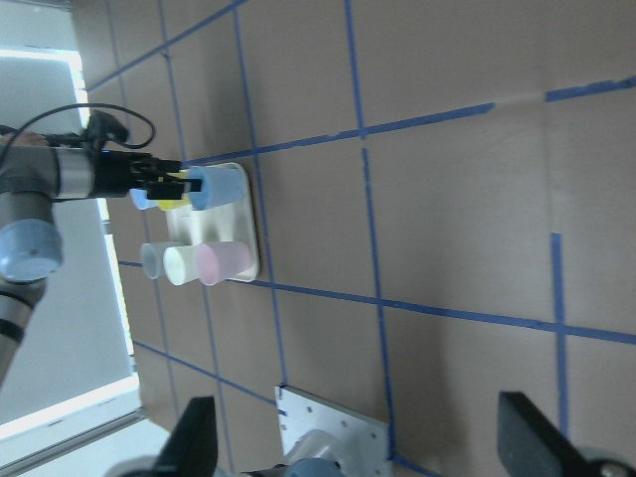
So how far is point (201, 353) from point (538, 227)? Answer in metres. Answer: About 0.826 metres apart.
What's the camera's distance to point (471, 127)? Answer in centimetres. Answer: I'd say 51.9 centimetres.
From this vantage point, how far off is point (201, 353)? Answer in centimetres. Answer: 107.6 centimetres from the camera.
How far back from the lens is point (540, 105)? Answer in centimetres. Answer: 46.3 centimetres from the camera.
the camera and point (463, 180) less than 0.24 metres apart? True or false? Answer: False.
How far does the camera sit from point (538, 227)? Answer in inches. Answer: Roughly 19.2 inches.
